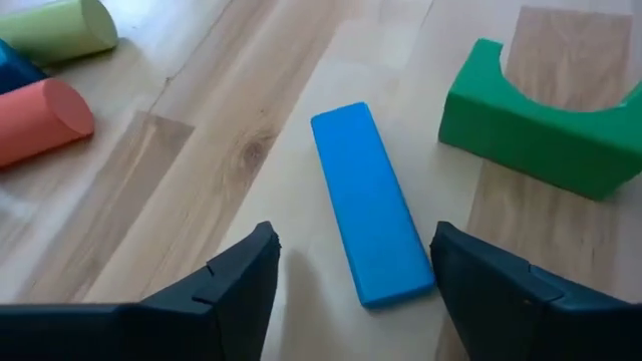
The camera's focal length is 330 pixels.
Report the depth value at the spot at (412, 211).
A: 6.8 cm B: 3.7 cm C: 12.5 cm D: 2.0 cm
C
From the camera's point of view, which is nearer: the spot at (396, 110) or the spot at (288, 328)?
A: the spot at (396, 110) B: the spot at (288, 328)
B
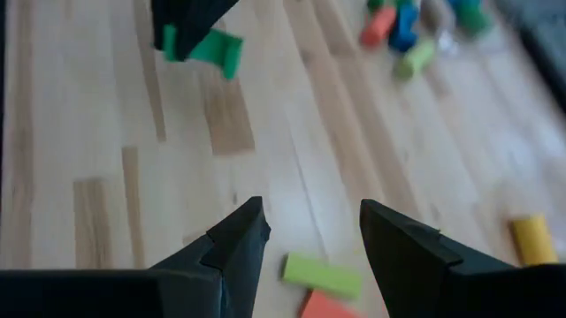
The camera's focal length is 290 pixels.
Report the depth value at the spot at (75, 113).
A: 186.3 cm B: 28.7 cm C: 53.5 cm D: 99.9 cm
B
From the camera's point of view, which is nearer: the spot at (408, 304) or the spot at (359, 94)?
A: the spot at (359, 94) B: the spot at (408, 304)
B
